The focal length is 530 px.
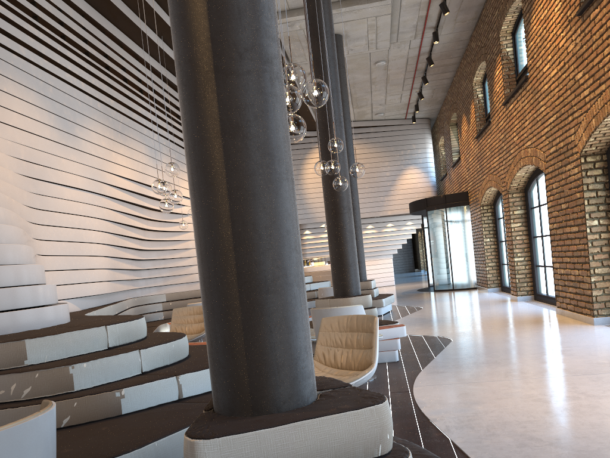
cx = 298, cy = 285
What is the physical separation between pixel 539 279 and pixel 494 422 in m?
7.66

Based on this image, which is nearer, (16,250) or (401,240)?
(16,250)

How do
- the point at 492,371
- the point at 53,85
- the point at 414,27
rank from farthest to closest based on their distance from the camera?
the point at 414,27 → the point at 53,85 → the point at 492,371

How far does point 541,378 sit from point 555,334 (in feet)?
7.60

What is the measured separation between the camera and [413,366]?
559 cm

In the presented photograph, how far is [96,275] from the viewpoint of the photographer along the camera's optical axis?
726 centimetres

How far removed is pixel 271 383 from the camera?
5.65 ft

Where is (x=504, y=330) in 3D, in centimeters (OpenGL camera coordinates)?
(285, -61, -727)

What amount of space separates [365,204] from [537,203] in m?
9.77

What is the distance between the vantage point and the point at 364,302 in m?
6.90

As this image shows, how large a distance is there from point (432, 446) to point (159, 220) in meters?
8.20

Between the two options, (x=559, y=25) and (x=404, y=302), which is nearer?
(x=559, y=25)

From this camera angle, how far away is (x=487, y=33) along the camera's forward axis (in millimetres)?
10937

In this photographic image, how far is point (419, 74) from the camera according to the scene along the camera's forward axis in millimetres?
14706

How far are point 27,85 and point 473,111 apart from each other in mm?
10414

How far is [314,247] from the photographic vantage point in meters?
19.9

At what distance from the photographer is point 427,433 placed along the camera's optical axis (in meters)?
3.47

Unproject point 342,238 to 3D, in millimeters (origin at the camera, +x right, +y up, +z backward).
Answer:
(576, 633, -6987)

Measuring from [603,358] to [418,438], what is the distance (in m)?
2.68

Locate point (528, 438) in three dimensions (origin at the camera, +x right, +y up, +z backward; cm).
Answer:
(139, -92, -317)

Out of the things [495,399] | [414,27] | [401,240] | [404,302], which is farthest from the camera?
[401,240]

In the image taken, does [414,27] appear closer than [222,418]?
No

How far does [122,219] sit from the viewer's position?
8442mm
